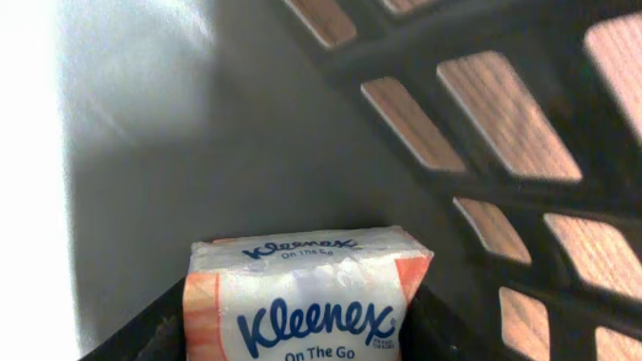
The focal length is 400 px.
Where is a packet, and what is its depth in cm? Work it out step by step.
Position in the image: (296, 297)
Endpoints: (183, 302), (408, 302)
Size in pixels = 408 - 183 = 225 px
Actual size ~ 4.6 cm
Distance = focal length * actual size / size in pixels = 400 * 4.6 / 225 = 8.2 cm
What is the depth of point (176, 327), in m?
0.08
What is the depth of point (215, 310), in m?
0.08
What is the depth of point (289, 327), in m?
0.08
